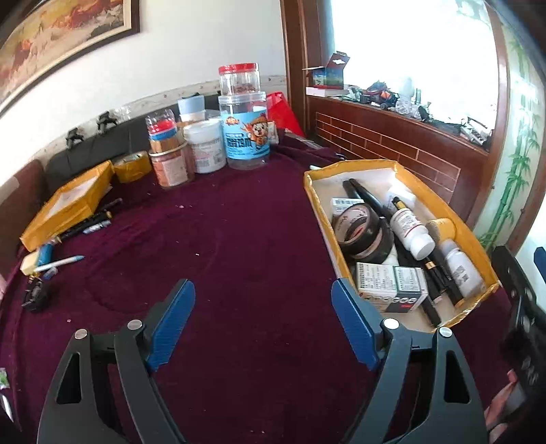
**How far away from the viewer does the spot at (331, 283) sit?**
21 cm

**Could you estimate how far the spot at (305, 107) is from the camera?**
135 cm

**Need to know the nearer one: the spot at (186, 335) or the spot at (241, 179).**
the spot at (186, 335)

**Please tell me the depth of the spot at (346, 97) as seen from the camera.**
95 cm

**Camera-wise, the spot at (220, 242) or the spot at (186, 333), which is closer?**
the spot at (186, 333)

